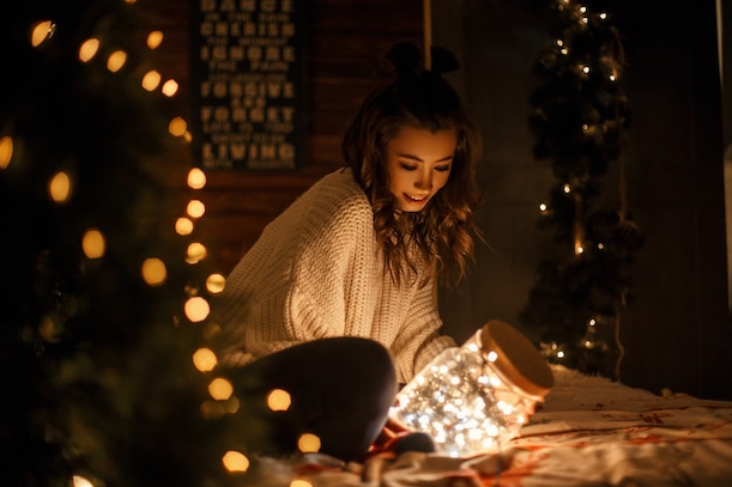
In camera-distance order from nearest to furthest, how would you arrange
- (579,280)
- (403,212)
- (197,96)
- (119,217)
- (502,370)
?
(119,217), (502,370), (403,212), (579,280), (197,96)

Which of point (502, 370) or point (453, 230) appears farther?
point (453, 230)

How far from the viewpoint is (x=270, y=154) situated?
126 inches

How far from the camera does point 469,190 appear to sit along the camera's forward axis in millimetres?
1779

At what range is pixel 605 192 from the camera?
284 centimetres

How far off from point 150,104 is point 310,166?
7.95 ft

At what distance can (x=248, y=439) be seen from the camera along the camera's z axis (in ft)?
2.71

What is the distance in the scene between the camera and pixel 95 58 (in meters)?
0.80

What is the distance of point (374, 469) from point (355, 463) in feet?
0.28

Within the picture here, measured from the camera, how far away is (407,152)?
1605mm

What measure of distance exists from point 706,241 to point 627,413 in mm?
1239

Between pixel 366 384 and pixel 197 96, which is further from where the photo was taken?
pixel 197 96

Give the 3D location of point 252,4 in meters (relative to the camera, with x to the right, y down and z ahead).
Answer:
(-0.45, -0.96, 3.21)

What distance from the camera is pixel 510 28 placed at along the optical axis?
289 centimetres

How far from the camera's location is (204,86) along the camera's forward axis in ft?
10.4

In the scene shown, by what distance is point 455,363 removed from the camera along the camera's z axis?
1.40 metres

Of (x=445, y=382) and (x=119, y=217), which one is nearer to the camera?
(x=119, y=217)

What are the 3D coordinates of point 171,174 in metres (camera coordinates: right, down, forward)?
(-0.20, -0.07, 0.82)

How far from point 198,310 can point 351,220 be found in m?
0.78

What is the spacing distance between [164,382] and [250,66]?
259cm

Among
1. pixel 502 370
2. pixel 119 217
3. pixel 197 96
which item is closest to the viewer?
pixel 119 217

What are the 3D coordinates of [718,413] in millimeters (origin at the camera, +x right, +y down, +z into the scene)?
(829, 401, 1897)

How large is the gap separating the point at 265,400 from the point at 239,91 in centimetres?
246
